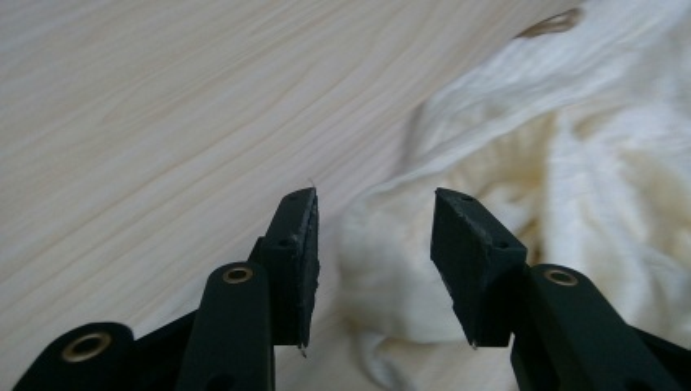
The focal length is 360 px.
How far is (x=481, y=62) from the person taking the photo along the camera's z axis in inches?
8.27

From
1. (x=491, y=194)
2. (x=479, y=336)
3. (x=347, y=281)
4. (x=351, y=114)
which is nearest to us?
(x=479, y=336)

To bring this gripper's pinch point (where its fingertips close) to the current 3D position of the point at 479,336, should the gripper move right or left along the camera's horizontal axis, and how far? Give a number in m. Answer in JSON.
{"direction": "right", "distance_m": 0.020}

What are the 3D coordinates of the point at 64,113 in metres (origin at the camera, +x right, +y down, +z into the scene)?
(-0.150, -0.044, 0.187)

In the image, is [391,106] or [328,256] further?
[391,106]

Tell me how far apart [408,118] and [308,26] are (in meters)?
0.10

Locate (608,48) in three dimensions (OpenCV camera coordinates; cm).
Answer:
(16.3, -9.2, 21.7)

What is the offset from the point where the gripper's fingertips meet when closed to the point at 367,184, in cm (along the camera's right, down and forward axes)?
(0.1, -1.3, 5.3)

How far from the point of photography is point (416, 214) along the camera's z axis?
0.14 meters

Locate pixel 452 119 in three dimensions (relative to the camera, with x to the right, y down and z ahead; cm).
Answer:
(5.6, -4.0, 18.5)

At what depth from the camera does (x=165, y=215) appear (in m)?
0.16

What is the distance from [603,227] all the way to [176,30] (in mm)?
259

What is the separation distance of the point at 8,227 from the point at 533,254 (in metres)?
0.23

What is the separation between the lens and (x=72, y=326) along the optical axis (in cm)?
13.4

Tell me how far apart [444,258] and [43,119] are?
21.3 cm

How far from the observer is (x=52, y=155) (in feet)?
0.57

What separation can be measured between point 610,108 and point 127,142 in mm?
256

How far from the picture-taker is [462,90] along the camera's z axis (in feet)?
0.65

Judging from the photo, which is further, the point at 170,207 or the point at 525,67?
the point at 525,67

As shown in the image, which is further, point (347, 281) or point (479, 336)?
point (347, 281)

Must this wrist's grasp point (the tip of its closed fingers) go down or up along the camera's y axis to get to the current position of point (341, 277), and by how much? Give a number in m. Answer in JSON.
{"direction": "down", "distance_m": 0.026}

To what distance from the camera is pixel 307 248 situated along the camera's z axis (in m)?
0.08

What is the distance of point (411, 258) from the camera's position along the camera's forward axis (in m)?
0.13

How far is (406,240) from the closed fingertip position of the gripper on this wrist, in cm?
2.9

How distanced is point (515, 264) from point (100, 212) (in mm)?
169

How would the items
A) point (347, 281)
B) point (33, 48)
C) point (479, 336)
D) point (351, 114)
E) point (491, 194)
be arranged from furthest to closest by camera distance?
point (33, 48)
point (351, 114)
point (491, 194)
point (347, 281)
point (479, 336)

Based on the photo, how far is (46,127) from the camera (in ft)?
0.60
